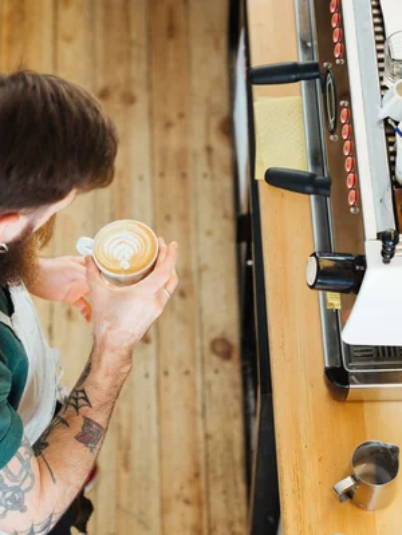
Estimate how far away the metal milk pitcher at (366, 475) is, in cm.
150.9
